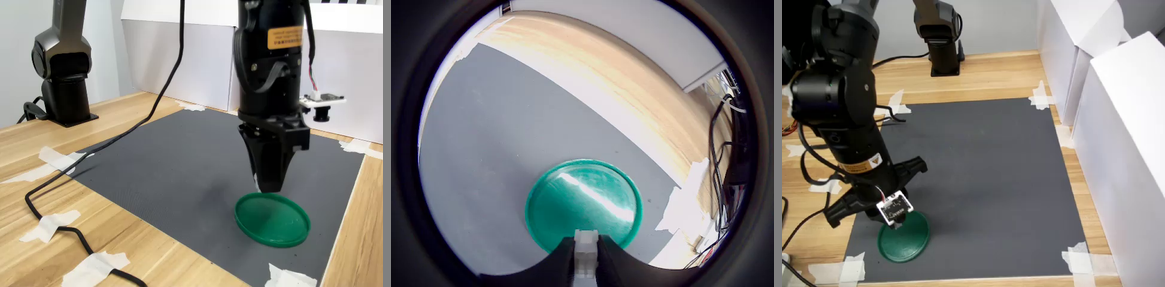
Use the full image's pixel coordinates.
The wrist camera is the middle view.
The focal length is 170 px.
> Is the surface at <624, 156> more distant from the camera than 20cm?
nope
> How far back from the lens is the surface at <663, 64>? A rough figure will do.
13cm.
> Could you work out the distance between the surface at <646, 163> and the surface at <663, 64>? A rough figure will do.
Roughly 11cm.
> Estimate the camera's range to the surface at <645, 216>. A rough figure will do.
12cm from the camera.
> Checking: how far is the surface at <596, 155> from my camera right now? A rough figure will do.
It's about 12cm away.
> Say how far the surface at <629, 248> is from the surface at <596, 155>. A rough figure will do.
Approximately 9cm.
> Depth of the surface at <629, 248> from the viewer? A rough figure will do.
11cm, roughly.
